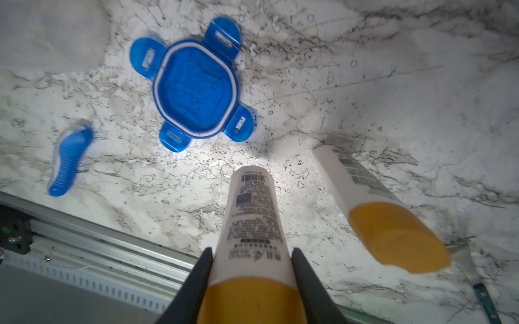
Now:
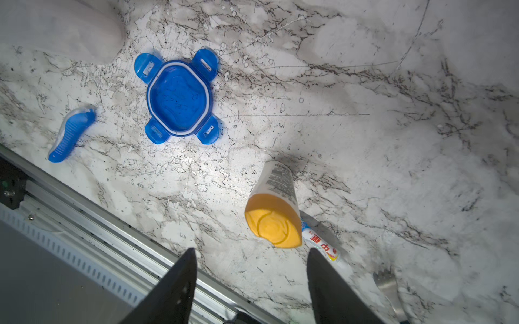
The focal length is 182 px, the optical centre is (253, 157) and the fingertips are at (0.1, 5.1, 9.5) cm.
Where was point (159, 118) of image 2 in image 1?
[174, 121]
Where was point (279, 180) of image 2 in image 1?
[361, 173]
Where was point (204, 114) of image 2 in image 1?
[231, 105]
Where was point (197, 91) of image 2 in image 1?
[216, 77]
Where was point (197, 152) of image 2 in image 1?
[227, 153]
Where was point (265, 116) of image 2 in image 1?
[308, 92]
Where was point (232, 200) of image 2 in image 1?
[277, 198]
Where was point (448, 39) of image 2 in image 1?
out of view
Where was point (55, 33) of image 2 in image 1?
[11, 35]
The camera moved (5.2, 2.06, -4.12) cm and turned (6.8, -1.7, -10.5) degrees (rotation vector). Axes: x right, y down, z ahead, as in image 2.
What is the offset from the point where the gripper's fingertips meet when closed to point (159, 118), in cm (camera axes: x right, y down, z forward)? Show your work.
In image 1: (174, 121)
Lens distortion: small
Without the rotation = (174, 121) rotated by (-6.8, 1.7, 10.5) degrees = (187, 130)
Shift in x = 187 − 159 = 28 px
Pixels from centre = 187 − 253 = -66 px
Depth = (focal length × move right − pixels from centre × move ahead) ÷ shift = (182 × 5.2 − (-66) × (-4.12)) ÷ 28 = (946.4 − 271.92) ÷ 28 = 674.48 ÷ 28 = 24.1 cm
Right of the camera ≈ -12.5 cm
Down from the camera ≈ -4.7 cm
From the fingertips = (right, down, depth) − fingertips = (-12.5, -4.7, 24.1) − (0.1, 5.1, 9.5) = (-12.6, -9.8, 14.6) cm
Would the fingertips close on that exact spot? no
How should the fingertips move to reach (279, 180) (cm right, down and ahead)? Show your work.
In image 1: (361, 173)
Lens distortion: small
Without the rotation = (361, 173) rotated by (-6.8, 1.7, 10.5) degrees = (364, 216)
Shift in x = 364 − 279 = 85 px
Pixels from centre = 364 − 253 = 111 px
Depth = (focal length × move right − pixels from centre × move ahead) ÷ shift = (182 × 5.2 − 111 × (-4.12)) ÷ 85 = (946.4 − (-457.32)) ÷ 85 = 1403.72 ÷ 85 = 16.5 cm
Right of the camera = (x − centre x) × depth ÷ focal length = (279 − 253) × 16.5 ÷ 182 = 2.4 cm
Down from the camera = (y − centre y) × depth ÷ focal length = (180 − 157) × 16.5 ÷ 182 = 2.1 cm
From the fingertips = (right, down, depth) − fingertips = (2.4, 2.1, 16.5) − (0.1, 5.1, 9.5) = (2.3, -3.0, 7.0) cm
Would the fingertips close on that exact spot? no
